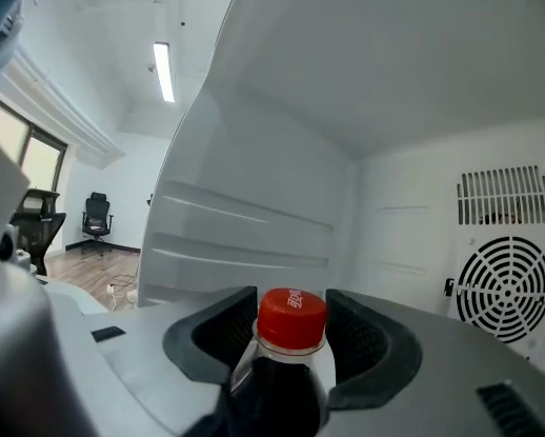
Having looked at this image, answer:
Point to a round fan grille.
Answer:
[505, 290]

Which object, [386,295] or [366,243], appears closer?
[386,295]

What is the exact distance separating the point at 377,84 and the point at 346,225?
0.154 metres

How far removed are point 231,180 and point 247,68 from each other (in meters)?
0.096

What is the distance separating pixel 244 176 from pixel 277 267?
0.091m

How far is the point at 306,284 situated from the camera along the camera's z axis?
16.8 cm

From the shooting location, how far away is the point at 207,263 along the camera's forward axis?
0.125 m

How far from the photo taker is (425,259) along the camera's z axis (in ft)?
0.344

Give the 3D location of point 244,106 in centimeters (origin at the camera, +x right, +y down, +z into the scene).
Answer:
(-2.8, -10.4, 13.1)

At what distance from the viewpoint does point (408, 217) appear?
12.7 centimetres

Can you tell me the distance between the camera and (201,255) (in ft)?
0.403

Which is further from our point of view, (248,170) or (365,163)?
(365,163)

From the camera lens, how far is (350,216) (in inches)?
7.33

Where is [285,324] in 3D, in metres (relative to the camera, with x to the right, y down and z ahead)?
(0.005, 0.052, 0.069)

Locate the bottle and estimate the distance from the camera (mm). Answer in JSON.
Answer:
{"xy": [293, 319], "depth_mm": 69}

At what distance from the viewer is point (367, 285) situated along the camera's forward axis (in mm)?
153

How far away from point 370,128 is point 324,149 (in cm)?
5.6

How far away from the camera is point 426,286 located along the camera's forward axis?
0.323 ft

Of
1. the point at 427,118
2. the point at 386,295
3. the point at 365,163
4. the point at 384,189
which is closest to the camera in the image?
the point at 427,118
